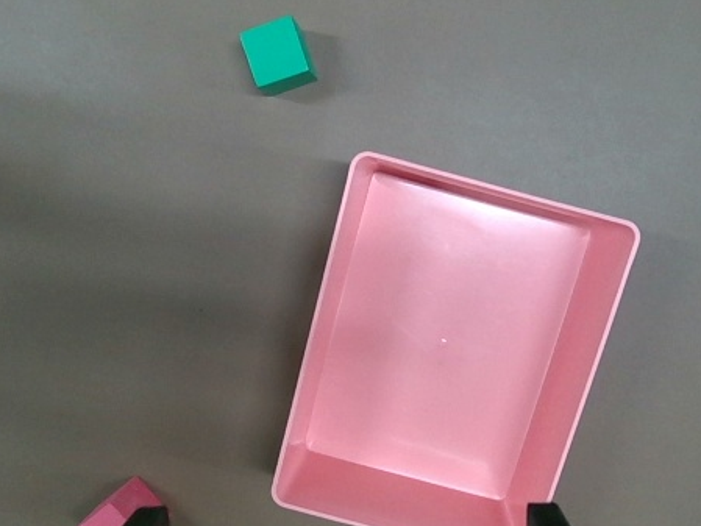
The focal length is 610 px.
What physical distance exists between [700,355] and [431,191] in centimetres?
31.2

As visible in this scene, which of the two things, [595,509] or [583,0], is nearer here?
[583,0]

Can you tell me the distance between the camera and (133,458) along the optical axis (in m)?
0.658

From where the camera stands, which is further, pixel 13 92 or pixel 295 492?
pixel 13 92

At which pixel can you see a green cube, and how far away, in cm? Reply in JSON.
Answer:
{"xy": [278, 53], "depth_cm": 53.8}

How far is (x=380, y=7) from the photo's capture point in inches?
22.39

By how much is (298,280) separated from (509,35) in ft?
1.005

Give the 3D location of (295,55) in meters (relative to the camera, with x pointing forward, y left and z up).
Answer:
(0.537, 0.046, 0.180)

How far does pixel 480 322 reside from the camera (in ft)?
1.950

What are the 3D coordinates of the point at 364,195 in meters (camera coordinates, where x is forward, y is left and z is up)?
(0.579, -0.014, 0.063)

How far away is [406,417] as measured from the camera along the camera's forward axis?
0.616 meters

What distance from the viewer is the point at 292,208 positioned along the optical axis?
0.602m

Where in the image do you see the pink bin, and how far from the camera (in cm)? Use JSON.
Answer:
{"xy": [597, 337], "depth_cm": 49.7}

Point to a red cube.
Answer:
(111, 517)

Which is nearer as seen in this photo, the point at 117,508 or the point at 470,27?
the point at 470,27

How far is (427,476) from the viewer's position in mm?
622

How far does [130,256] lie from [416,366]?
0.311 m

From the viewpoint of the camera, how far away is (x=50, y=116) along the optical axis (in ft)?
2.034

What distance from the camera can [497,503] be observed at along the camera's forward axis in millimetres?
609

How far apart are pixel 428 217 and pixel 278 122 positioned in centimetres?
17.1
